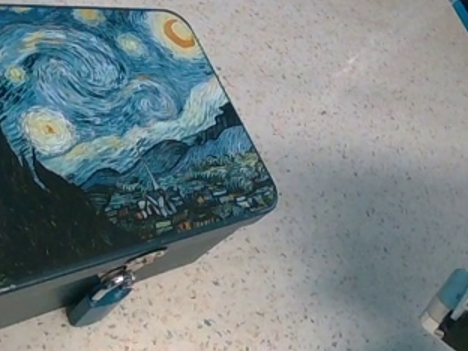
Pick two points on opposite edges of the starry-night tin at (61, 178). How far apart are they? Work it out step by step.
True size ≈ 15.2 cm
Edge pixels: (33, 6), (85, 323)
Size in the image = √((85 - 33)² + (323 - 6)²) = 321 px
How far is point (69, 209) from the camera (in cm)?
23.0
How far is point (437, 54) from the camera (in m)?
0.71
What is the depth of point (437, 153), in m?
0.58
